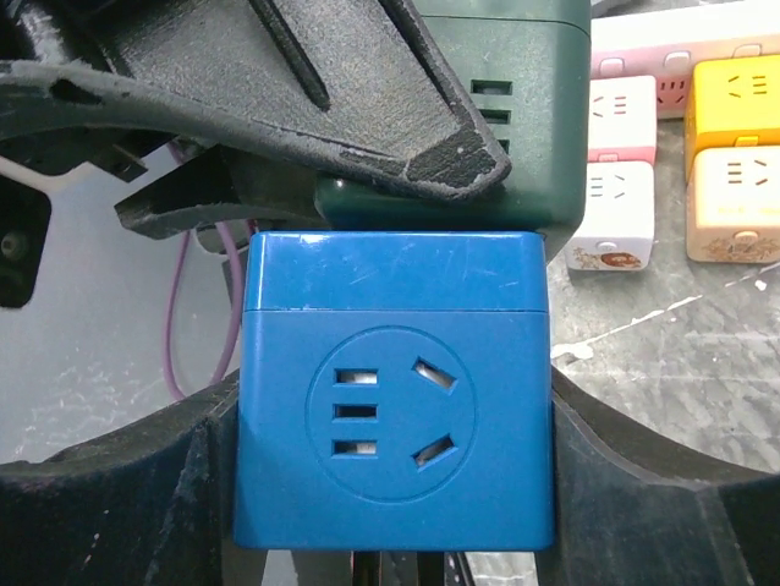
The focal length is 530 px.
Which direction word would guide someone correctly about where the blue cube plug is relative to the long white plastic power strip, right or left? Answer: Left.
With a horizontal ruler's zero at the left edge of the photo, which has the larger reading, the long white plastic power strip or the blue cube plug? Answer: The long white plastic power strip.
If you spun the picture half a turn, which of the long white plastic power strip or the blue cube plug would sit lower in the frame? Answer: The long white plastic power strip.
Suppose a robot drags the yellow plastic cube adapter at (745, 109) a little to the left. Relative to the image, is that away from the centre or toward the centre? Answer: Toward the centre.
